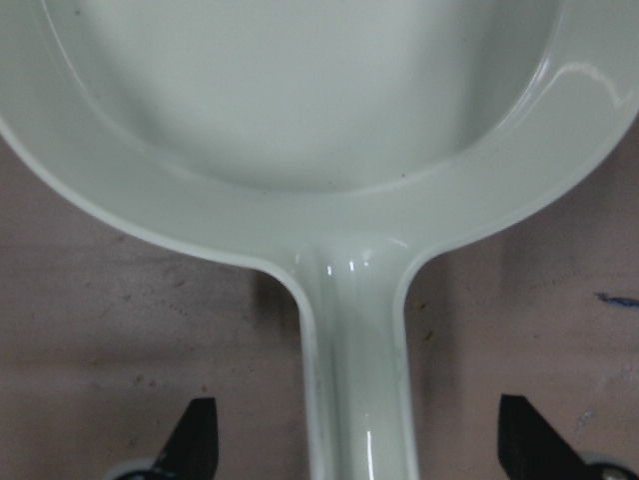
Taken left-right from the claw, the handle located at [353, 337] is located 2 mm left.
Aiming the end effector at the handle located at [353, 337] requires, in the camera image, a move up.
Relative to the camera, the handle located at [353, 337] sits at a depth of 137 mm.
